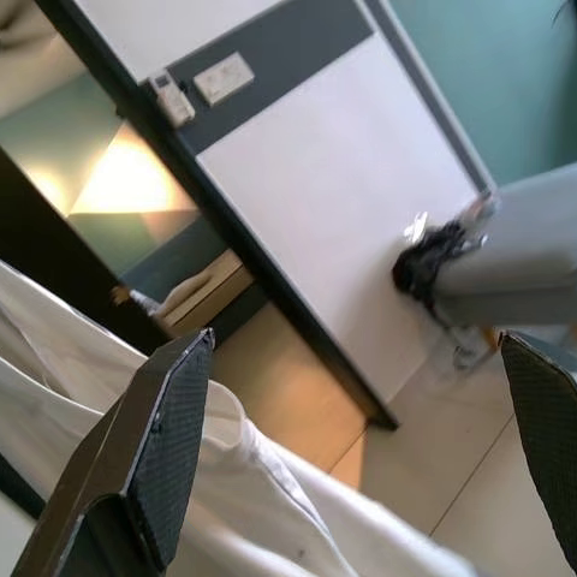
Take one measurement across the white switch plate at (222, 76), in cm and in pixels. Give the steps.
Physical size ≈ 8.0 cm
Opposite edges: (215, 64), (233, 93)
Apparent size = √((233 - 215)² + (93 - 64)²) = 34 px
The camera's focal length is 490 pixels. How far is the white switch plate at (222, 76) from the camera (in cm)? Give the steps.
Distance = focal length × physical size / apparent size = 490 × 8.0 / 34 = 115.3 cm
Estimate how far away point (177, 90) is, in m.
1.143
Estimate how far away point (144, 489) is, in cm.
7.1
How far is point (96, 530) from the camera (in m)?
0.065
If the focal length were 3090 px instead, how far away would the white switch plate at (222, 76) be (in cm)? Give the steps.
Distance = focal length × physical size / apparent size = 3090 × 8.0 / 34 = 727.1 cm
